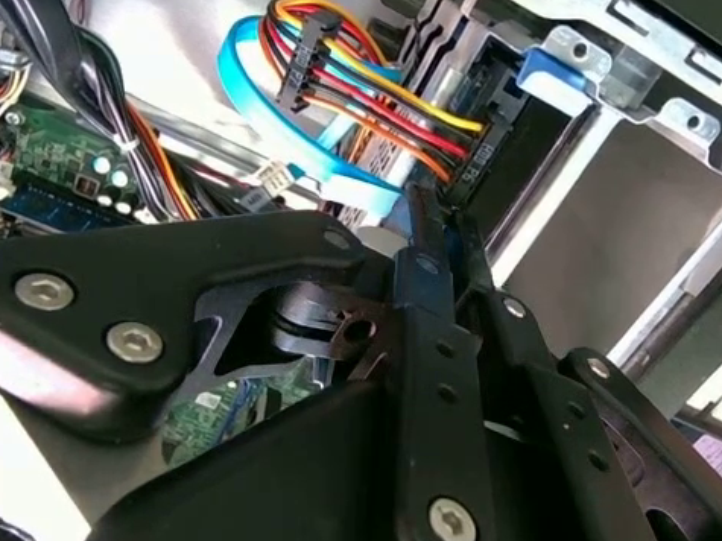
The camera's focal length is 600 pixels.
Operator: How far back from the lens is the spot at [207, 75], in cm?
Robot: 29.4
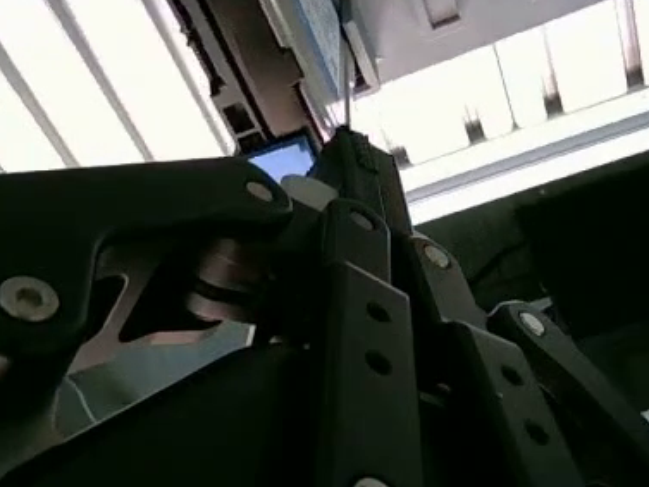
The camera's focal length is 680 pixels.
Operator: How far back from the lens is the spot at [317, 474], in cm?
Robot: 6.5
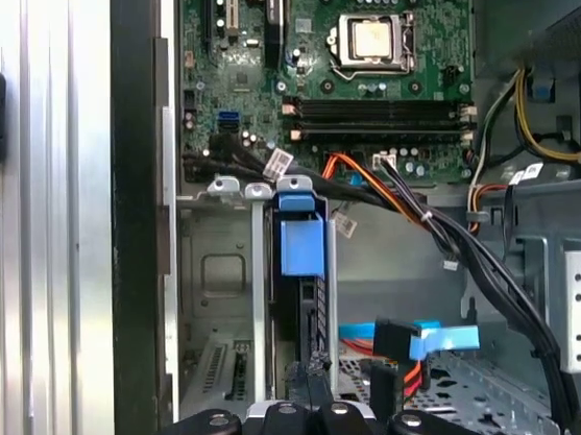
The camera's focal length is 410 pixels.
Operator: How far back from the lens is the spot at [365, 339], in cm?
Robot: 25.2
